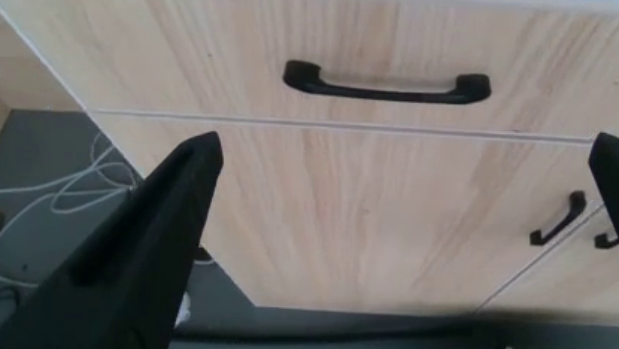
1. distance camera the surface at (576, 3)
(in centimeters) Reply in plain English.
I'd estimate 23.3cm.
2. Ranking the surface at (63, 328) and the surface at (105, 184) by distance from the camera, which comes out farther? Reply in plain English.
The surface at (105, 184), it's more distant.
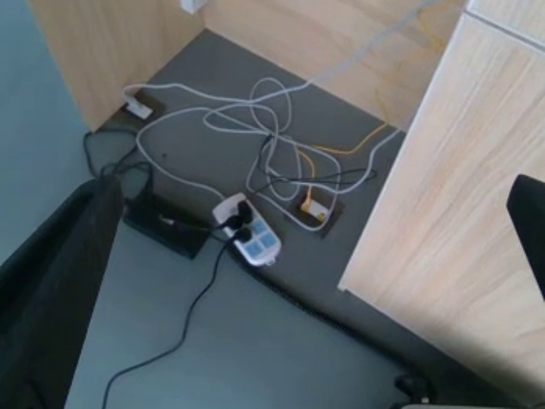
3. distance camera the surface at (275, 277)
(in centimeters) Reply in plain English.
I'd estimate 105.1cm.
